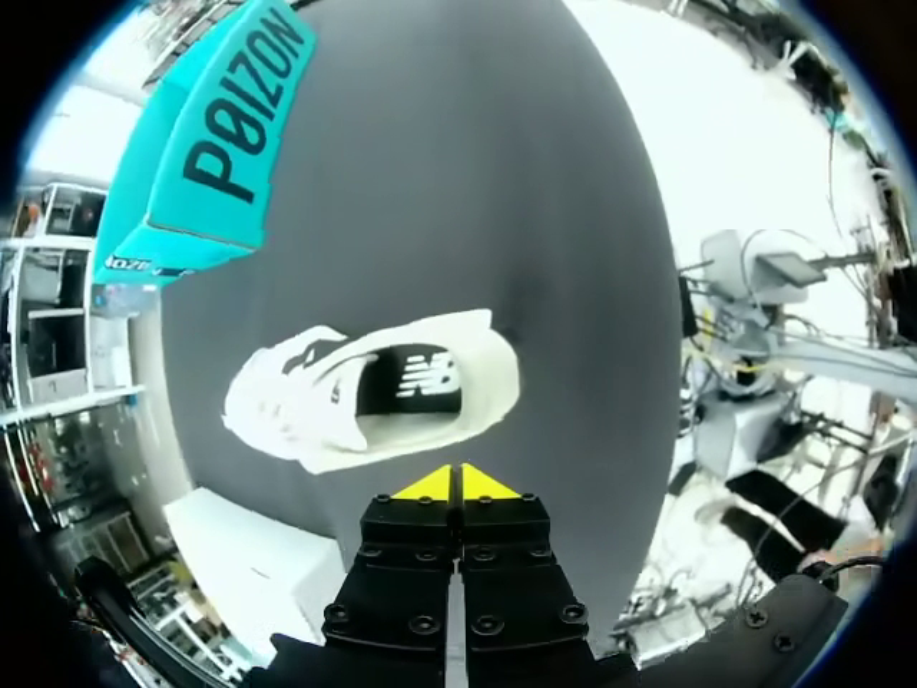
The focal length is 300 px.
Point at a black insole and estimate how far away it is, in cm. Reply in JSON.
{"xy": [411, 379], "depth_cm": 22.2}
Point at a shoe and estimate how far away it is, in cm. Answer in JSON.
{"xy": [323, 400], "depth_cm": 17.4}
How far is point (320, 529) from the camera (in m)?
0.291
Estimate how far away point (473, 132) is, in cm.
23.3
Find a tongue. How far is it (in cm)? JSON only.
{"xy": [341, 433], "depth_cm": 17.1}
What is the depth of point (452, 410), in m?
0.217
